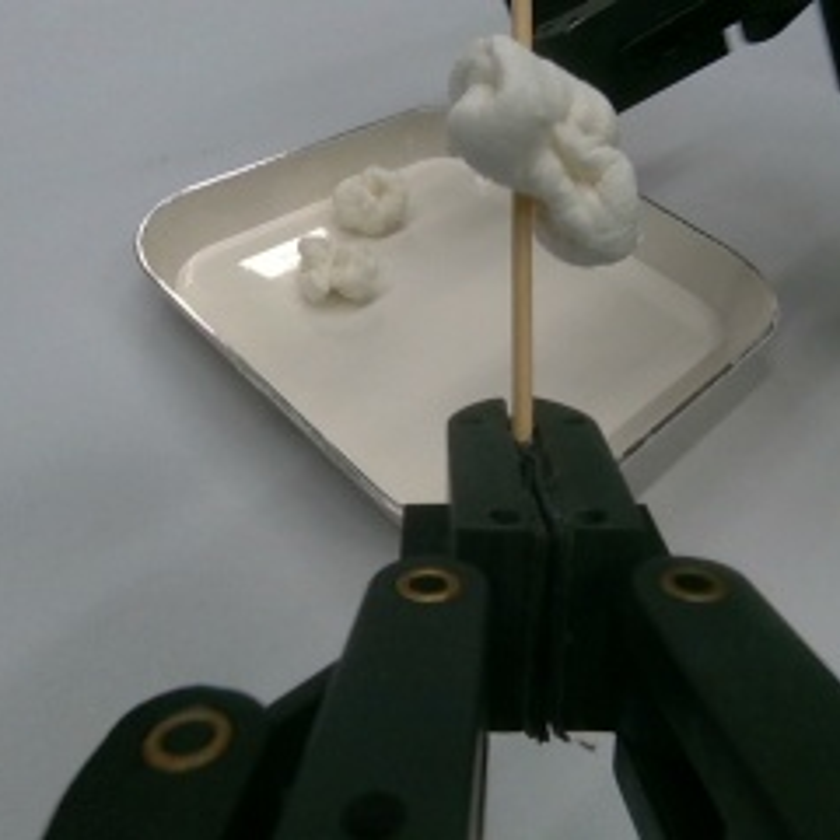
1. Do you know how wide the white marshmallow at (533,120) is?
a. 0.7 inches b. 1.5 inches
a
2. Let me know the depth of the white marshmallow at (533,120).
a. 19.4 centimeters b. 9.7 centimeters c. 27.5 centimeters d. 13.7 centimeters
b
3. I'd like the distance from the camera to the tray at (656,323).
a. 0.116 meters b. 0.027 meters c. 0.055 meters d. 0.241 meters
d
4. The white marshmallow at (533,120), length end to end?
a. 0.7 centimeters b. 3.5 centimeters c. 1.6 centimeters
b
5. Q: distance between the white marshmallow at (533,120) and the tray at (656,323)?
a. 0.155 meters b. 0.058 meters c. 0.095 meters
a
